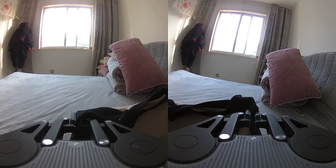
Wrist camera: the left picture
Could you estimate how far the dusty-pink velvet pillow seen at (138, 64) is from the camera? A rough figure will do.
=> 0.71 metres
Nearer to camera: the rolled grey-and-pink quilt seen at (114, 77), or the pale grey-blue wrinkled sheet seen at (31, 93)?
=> The pale grey-blue wrinkled sheet
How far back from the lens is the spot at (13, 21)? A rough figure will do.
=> 1.63 metres
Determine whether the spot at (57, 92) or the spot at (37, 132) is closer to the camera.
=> The spot at (37, 132)
